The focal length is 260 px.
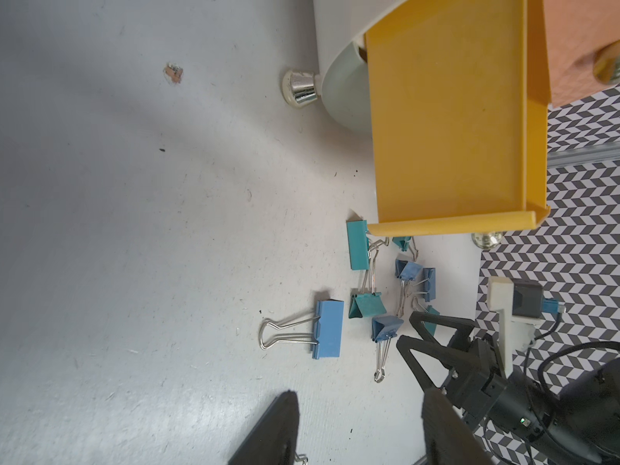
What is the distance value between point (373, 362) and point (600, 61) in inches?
13.00

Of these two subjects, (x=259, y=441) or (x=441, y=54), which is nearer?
(x=259, y=441)

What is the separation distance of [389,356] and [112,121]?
0.364 metres

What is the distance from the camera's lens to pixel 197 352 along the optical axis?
18.1 centimetres

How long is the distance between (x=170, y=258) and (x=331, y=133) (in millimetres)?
185

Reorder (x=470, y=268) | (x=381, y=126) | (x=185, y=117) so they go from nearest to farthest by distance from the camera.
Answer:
(x=381, y=126) → (x=185, y=117) → (x=470, y=268)

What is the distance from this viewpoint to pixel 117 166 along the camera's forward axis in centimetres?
15.7

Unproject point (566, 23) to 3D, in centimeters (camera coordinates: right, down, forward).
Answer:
(12.8, -9.8, 11.9)

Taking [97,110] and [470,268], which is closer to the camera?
[97,110]

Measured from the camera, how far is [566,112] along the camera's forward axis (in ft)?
1.805

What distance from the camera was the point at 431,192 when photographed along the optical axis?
0.126 m

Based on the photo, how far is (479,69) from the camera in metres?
0.106

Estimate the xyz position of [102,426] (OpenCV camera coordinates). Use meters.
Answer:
(-0.108, 0.096, 0.149)

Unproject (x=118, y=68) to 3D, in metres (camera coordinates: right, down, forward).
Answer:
(-0.100, -0.081, 0.159)

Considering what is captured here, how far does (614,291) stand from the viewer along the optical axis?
54.4cm

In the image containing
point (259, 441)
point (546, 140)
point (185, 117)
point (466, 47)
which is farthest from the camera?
point (546, 140)

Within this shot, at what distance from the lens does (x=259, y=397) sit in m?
0.211

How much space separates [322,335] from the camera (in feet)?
0.805

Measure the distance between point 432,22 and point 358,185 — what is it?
0.623 ft

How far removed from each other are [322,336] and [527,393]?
202mm

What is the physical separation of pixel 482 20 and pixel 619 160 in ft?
2.918

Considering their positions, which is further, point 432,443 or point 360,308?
point 360,308

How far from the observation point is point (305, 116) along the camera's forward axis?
0.821 feet
